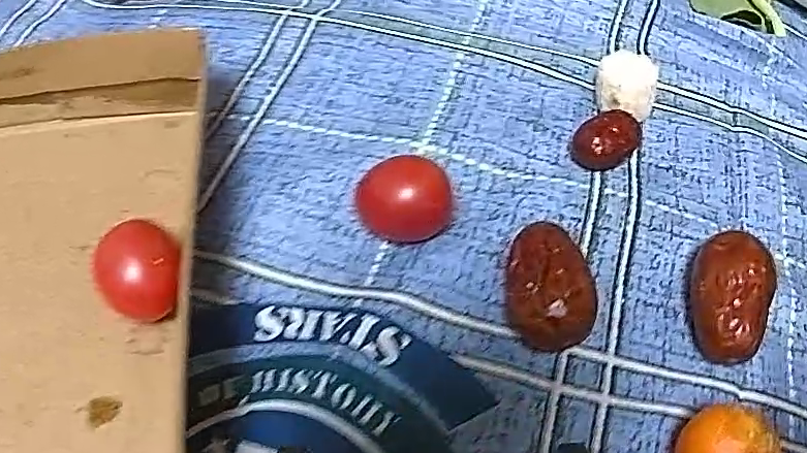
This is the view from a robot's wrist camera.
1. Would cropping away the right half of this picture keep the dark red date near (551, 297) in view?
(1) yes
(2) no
(2) no
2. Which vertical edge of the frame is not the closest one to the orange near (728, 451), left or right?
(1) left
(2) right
(1) left
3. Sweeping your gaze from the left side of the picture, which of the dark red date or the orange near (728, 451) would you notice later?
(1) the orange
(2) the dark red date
(1) the orange
